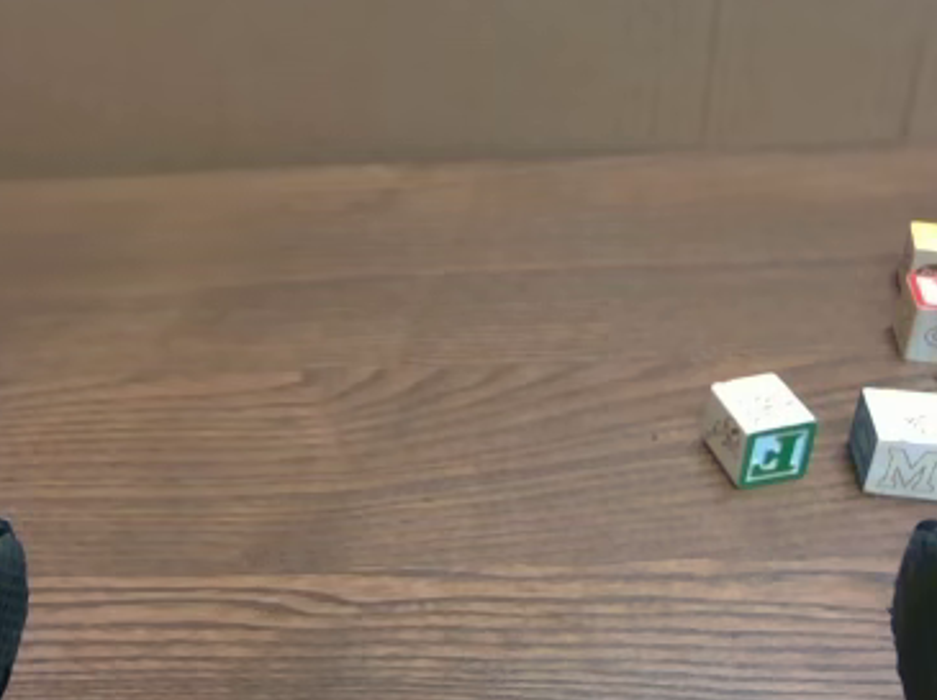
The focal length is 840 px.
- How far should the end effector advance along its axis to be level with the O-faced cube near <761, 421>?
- Roughly 0.185 metres.
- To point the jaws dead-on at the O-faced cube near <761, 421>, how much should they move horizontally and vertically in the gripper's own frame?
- Right by 0.118 metres, down by 0.116 metres.
